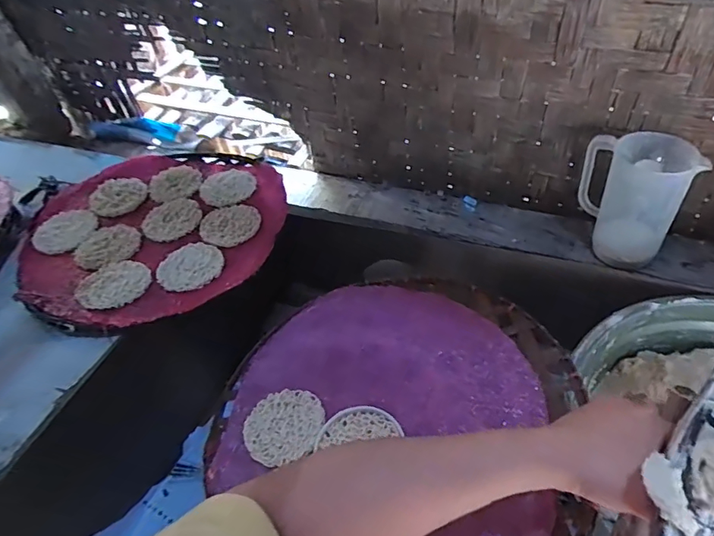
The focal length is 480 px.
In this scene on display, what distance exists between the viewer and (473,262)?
0.713 m

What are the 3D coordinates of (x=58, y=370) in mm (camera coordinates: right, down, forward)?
(-329, 113, 571)

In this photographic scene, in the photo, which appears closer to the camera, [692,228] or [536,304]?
[536,304]

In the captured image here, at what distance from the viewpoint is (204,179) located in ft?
2.538

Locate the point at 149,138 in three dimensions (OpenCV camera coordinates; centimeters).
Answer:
(-47.5, -29.8, 116.6)

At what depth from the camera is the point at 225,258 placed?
0.645 meters

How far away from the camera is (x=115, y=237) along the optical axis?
0.693 m

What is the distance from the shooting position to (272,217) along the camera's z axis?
0.678 metres

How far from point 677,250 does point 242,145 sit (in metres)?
0.934

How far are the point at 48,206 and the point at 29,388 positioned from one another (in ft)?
1.069

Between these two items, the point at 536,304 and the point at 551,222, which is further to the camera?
the point at 551,222

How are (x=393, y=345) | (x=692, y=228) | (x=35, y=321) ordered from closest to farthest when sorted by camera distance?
(x=393, y=345) < (x=35, y=321) < (x=692, y=228)

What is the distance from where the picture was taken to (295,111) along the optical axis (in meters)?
0.955

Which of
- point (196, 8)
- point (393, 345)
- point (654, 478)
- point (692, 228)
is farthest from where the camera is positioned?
point (196, 8)

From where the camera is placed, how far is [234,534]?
0.292m

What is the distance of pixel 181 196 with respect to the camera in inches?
28.79

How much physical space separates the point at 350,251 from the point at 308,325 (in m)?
0.257

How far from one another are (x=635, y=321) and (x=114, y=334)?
0.632 m

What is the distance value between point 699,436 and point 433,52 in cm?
61.9

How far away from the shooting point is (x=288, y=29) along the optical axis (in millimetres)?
816

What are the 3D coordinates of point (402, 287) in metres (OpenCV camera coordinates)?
(0.060, 0.025, 0.621)

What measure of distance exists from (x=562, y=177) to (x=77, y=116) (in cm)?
115.6

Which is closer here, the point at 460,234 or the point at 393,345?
the point at 393,345
